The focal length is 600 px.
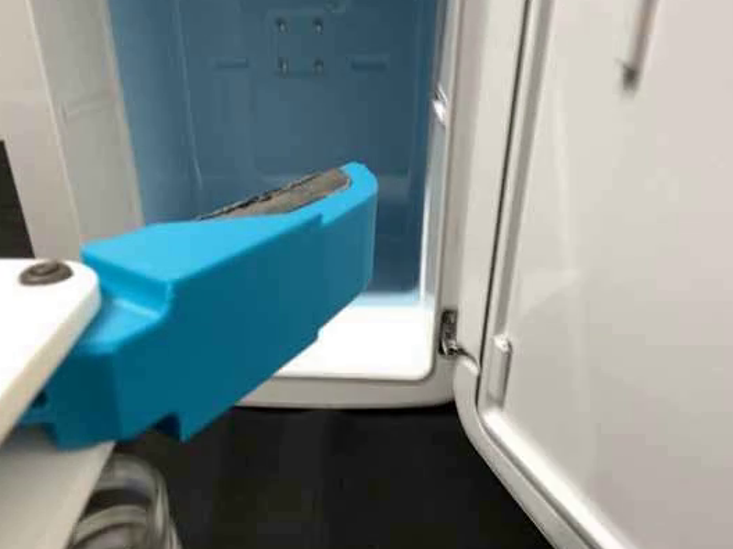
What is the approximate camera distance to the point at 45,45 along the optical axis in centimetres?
31.2

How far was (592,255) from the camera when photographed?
0.254m

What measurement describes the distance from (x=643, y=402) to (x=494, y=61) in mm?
164

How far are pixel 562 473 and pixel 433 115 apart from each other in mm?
216

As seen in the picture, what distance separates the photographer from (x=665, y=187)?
0.709 ft

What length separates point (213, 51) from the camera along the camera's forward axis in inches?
20.01

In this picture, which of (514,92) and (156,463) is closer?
(514,92)

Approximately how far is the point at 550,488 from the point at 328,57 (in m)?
0.376

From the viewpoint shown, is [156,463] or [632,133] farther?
[156,463]

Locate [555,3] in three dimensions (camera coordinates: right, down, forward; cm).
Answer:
(7.6, -10.9, 25.0)

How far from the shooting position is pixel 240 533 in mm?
317

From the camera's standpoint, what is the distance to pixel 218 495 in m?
0.339

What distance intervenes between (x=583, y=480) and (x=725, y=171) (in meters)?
0.154

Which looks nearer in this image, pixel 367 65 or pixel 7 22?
pixel 7 22

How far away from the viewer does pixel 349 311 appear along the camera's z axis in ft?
1.503

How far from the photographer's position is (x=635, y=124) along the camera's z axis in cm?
22.4

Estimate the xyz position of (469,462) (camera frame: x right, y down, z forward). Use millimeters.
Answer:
(61, 112, 363)

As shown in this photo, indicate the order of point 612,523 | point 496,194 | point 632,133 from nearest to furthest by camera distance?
point 632,133
point 612,523
point 496,194

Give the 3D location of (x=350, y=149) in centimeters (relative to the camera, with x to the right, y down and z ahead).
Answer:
(-1.5, -11.3, 54.4)

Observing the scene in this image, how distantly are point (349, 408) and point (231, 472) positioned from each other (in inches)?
3.46

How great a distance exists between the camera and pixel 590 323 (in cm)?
26.2

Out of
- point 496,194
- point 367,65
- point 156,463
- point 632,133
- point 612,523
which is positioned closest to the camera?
point 632,133

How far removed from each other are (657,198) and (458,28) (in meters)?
0.134
